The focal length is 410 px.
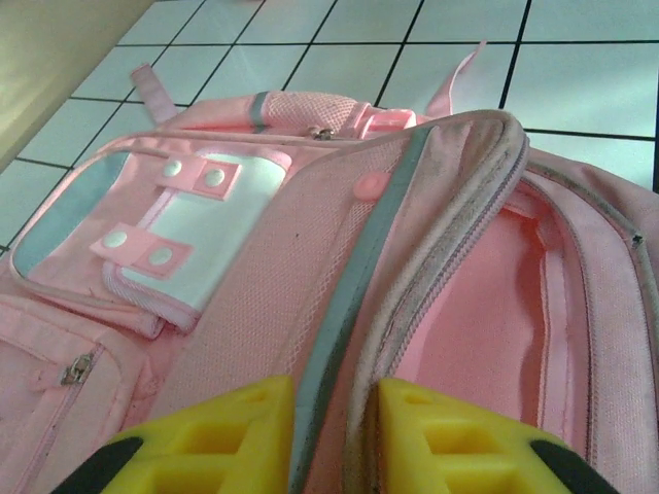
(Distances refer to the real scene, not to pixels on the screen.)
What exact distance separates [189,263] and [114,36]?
1.710 feet

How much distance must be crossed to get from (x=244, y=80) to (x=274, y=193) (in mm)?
242

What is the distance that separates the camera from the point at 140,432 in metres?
0.067

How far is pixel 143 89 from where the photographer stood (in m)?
0.463

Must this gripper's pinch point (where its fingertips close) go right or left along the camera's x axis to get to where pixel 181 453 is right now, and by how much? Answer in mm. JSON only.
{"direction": "left", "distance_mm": 24}

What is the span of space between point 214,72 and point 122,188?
231 mm

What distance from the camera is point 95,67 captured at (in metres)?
0.531

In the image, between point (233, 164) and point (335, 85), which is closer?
point (233, 164)

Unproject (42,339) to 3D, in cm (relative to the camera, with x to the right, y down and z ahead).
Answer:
(-14.7, 4.6, 20.7)

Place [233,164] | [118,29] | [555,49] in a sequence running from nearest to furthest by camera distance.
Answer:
1. [233,164]
2. [555,49]
3. [118,29]

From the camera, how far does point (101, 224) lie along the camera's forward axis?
0.253 metres

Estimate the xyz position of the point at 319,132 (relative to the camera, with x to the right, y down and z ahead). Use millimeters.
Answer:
(-5, -81, 282)

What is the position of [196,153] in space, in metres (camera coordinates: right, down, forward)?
(-0.084, -0.061, 0.259)

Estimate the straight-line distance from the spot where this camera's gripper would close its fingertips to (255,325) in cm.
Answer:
7.5

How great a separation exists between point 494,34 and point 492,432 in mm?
380

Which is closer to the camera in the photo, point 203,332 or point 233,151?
point 203,332

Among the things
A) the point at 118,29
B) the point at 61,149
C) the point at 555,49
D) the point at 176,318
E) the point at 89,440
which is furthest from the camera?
the point at 118,29

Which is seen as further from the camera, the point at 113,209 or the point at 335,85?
the point at 335,85

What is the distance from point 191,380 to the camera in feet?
0.530

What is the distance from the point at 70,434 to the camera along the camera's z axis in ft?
0.547

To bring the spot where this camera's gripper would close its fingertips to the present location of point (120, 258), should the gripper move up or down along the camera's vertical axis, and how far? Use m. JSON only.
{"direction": "up", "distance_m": 0.029}

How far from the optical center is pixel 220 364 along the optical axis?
0.521 ft

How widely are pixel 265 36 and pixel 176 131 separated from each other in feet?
0.701

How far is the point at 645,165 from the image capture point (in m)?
0.256

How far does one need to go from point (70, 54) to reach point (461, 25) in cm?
48.4

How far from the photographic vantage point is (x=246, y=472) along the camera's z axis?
2.23 inches

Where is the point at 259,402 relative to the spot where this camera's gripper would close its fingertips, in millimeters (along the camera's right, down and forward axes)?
(-14, -5, -16)
